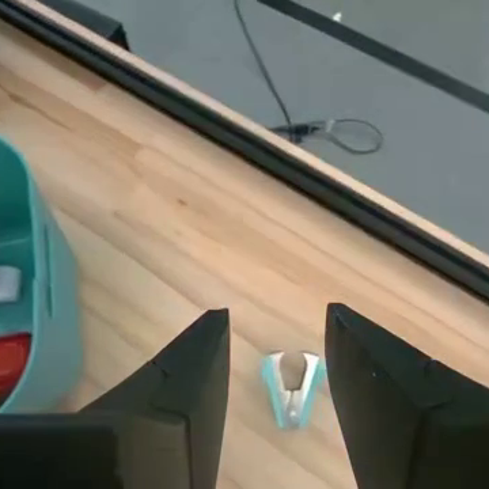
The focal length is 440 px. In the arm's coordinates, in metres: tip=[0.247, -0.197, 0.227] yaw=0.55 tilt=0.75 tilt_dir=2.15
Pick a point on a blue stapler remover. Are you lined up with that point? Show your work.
Blue stapler remover: at (292, 398)
Going straight down, the gripper lands at: (264, 393)
Gap right in the image ≈ 0.020 m
Gap up in the image ≈ -0.005 m
Image right, in the arm's axes = (cos(yaw), sin(yaw)) = (cos(0.55), sin(0.55)) = (0.853, 0.523)
Image up, in the arm's axes = (-sin(yaw), cos(yaw)) = (-0.523, 0.853)
Move = gap right · image right + gap up · image up = 0.020 · (0.853, 0.523) + (-0.005) · (-0.523, 0.853) = (0.020, 0.006) m
Target = tip + move = (0.247, -0.197) + (0.020, 0.006) = (0.267, -0.191) m
Length of the move = √(0.020² + 0.006²) = 0.021 m
Lined up (within 0.02 m)? 0.021 ≥ 0.02, so no
